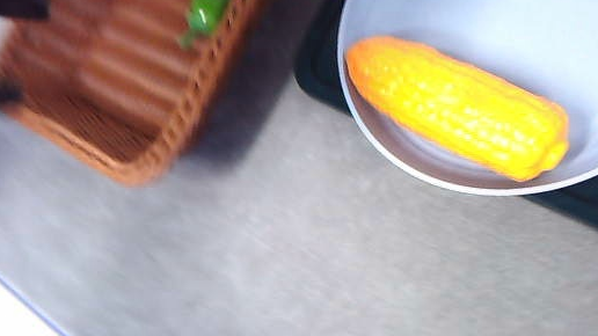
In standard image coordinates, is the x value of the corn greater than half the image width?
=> yes
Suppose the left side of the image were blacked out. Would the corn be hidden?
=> no
